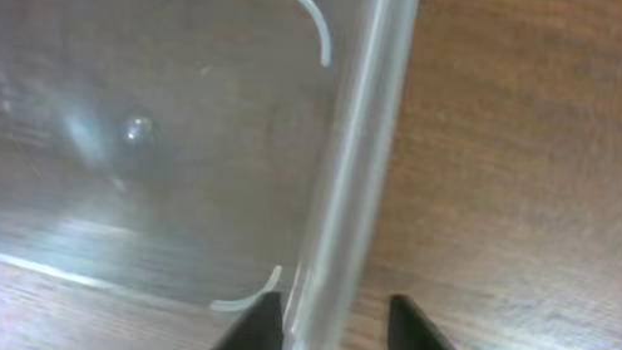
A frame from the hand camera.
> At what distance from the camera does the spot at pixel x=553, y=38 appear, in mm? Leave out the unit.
155
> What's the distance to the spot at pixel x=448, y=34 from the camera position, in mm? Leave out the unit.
160
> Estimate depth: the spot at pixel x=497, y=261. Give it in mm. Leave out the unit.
174
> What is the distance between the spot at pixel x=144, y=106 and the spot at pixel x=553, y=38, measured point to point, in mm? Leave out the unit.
174
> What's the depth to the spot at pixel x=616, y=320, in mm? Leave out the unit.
172
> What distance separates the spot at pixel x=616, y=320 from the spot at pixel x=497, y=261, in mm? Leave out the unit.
59
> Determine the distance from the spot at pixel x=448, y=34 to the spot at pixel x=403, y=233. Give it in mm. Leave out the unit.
86
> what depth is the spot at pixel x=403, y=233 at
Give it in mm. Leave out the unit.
177
